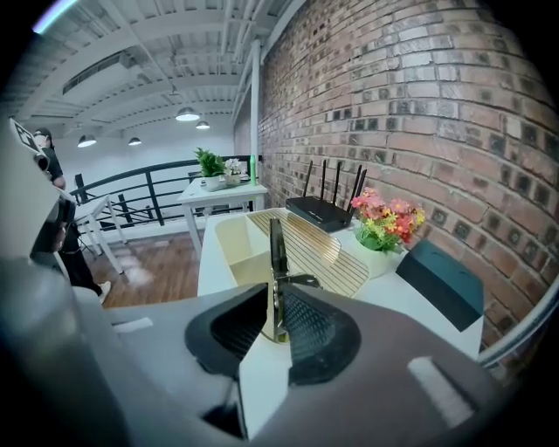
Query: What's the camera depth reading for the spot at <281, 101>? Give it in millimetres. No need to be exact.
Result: 912 mm.
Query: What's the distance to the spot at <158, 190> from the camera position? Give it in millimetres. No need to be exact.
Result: 1785 mm.
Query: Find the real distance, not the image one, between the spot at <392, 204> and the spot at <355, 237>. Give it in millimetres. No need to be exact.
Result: 110 mm.
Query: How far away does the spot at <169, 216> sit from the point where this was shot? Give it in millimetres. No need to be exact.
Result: 1830 mm.
